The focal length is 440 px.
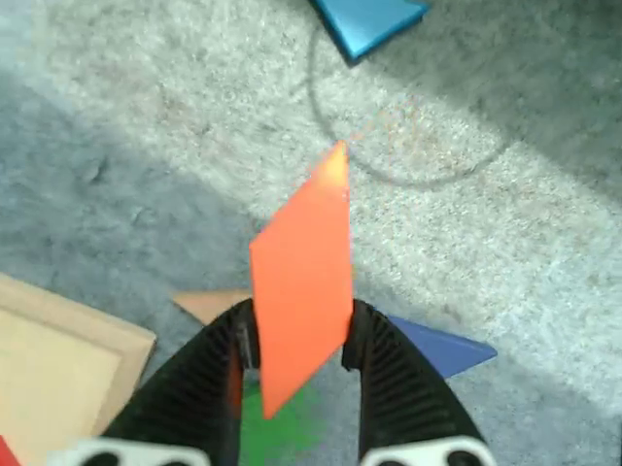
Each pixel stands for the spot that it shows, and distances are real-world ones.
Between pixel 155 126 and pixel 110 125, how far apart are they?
0.018 m

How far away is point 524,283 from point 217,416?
164mm

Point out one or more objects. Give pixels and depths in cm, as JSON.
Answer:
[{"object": "orange parallelogram", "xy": [301, 282], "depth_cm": 11.4}]

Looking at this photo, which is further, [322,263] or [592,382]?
[592,382]

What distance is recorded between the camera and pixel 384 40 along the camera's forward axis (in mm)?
170

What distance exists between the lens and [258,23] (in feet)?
0.558

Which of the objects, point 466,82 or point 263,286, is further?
point 466,82

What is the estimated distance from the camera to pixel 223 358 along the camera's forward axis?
100mm

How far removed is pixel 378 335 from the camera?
113 mm

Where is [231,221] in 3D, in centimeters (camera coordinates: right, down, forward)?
(-3.9, -0.5, 18.6)

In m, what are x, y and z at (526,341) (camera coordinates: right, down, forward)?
(0.097, 0.051, 0.210)

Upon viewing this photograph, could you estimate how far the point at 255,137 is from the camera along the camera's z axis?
179 millimetres

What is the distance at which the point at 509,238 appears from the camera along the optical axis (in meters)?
0.197

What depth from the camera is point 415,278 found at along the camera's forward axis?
0.198m

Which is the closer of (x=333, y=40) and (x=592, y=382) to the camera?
(x=333, y=40)

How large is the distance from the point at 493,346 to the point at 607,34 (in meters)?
0.144

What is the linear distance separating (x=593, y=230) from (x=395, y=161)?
0.097 meters

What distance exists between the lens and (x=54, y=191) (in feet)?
0.585
